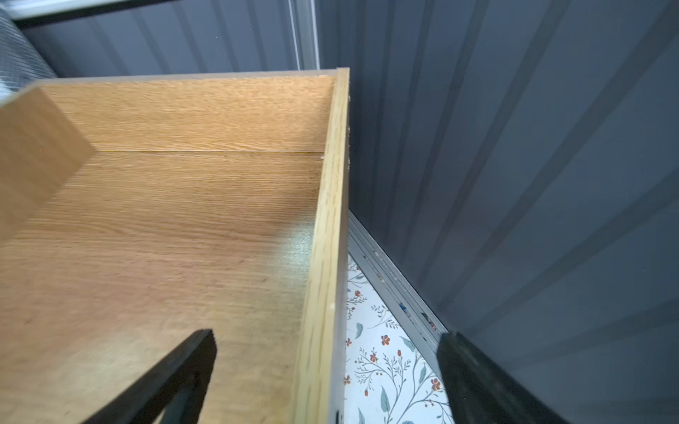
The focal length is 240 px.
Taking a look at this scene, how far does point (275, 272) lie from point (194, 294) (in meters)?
0.06

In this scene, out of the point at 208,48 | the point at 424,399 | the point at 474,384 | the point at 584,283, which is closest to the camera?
the point at 474,384

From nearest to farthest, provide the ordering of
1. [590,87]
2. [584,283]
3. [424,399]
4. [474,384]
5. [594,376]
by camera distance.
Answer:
1. [474,384]
2. [590,87]
3. [584,283]
4. [594,376]
5. [424,399]

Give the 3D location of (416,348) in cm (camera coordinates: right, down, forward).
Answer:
(15.7, 23.7, 42.9)

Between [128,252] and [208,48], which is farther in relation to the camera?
[208,48]

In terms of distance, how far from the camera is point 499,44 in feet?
0.68

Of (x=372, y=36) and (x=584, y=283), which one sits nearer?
(x=584, y=283)

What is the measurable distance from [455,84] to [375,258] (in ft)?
1.28

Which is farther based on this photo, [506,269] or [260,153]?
[506,269]

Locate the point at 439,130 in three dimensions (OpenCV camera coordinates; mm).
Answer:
(138, -91, 298)

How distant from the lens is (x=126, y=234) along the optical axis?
210 millimetres

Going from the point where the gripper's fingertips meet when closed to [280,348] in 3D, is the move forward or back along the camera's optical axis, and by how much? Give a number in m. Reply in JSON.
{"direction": "forward", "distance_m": 0.052}

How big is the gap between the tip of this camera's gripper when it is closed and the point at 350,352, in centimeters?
38.8

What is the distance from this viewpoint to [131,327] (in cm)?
16.2

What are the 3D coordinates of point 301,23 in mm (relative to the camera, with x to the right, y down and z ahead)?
(-53, -325, 447)

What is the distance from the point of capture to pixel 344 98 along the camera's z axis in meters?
0.18

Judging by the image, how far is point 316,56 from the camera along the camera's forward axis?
0.49 m

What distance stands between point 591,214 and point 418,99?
20.3cm

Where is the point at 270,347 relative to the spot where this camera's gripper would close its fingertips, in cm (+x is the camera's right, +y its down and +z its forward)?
(-3.8, 3.0, 5.3)

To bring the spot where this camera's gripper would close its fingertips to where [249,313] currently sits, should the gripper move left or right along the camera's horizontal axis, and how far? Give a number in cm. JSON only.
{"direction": "left", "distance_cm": 5.5}

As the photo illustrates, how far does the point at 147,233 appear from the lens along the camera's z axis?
20.9cm

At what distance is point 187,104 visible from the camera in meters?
0.24

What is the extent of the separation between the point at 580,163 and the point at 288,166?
252mm

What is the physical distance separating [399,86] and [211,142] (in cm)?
25.2

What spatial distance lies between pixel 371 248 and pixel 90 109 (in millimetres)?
525

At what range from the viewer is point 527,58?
19.3cm

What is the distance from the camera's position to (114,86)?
0.753 feet
